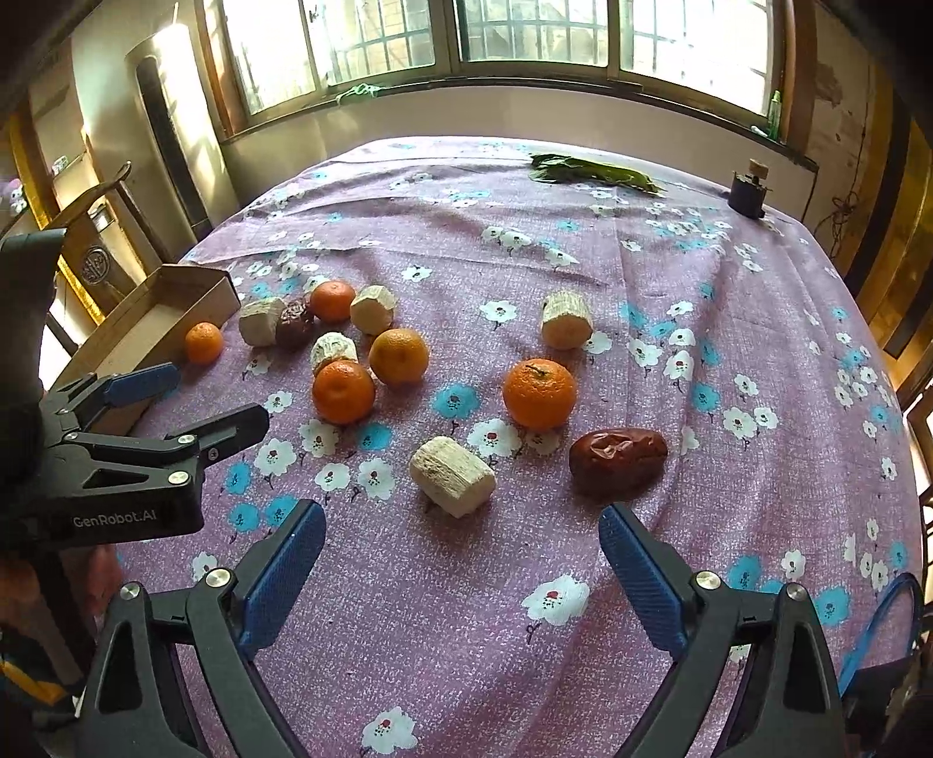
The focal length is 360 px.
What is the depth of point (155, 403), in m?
0.222
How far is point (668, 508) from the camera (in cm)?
14.8
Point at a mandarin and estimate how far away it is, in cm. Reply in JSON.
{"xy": [539, 390], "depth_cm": 16.5}
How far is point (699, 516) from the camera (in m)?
0.143
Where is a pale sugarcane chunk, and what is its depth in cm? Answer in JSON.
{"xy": [445, 469], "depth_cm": 14.6}
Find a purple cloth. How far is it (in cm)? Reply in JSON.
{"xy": [490, 632], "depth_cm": 11.6}
